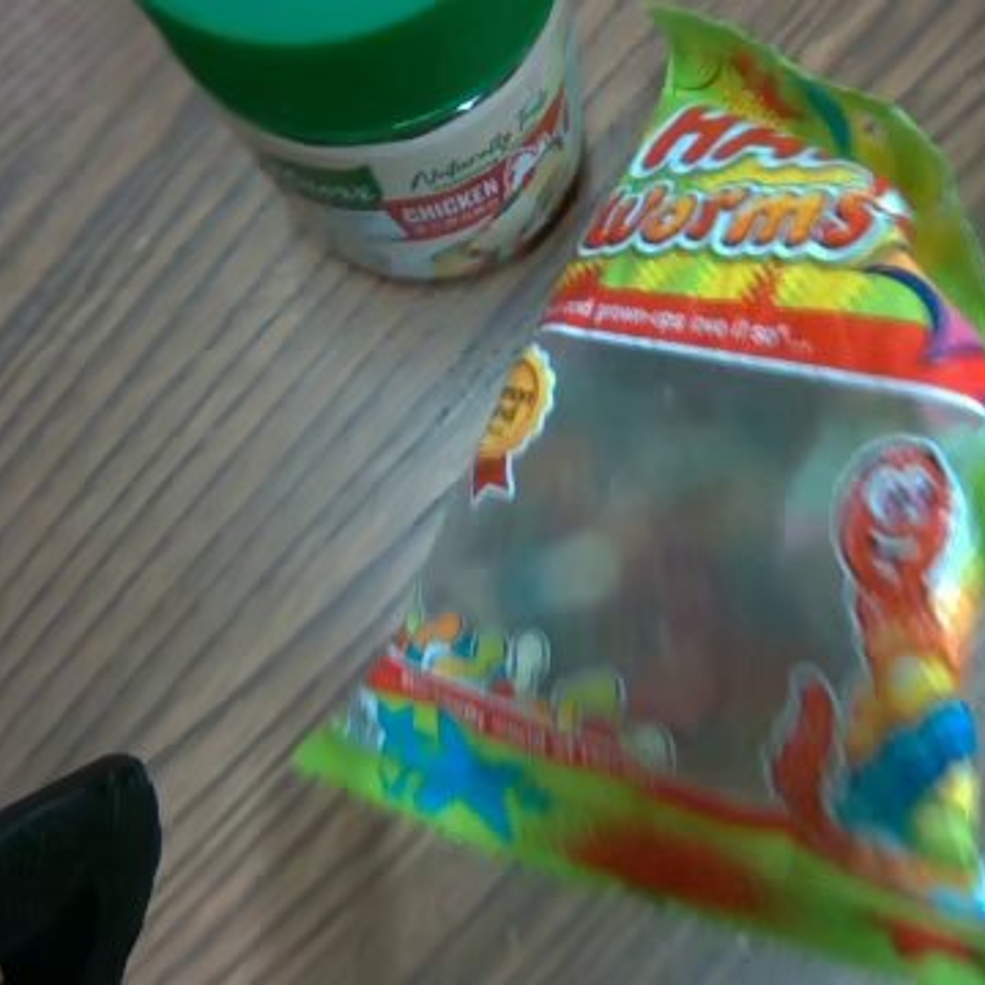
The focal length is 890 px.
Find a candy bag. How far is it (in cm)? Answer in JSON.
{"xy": [660, 707], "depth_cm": 13.5}
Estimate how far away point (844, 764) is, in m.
0.12
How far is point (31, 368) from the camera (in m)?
0.20
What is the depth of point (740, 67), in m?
0.17
